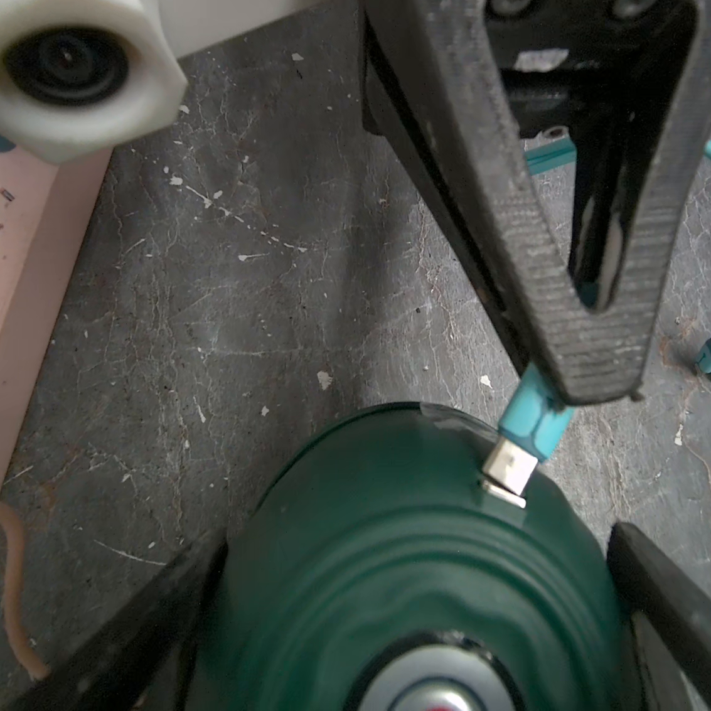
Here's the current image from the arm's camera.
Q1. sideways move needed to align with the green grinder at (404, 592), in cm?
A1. 0.2 centimeters left

